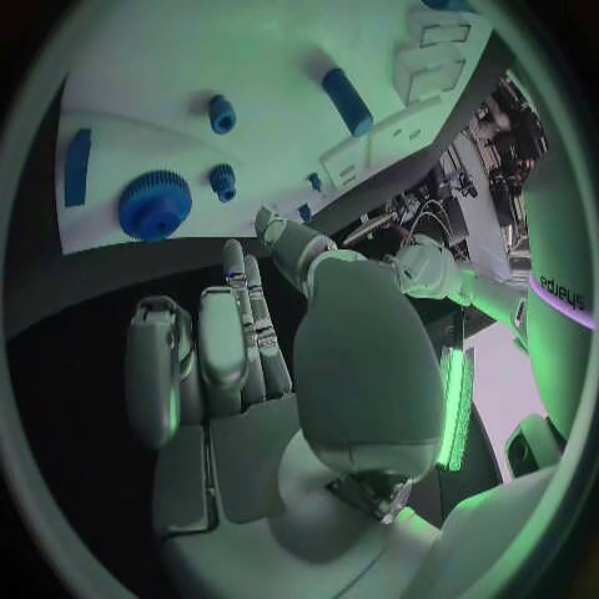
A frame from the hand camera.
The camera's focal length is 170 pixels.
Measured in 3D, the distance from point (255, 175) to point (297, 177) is 6.6 cm.
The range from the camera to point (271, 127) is 10.5 cm.
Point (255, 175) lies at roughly 15.4 cm from the camera.
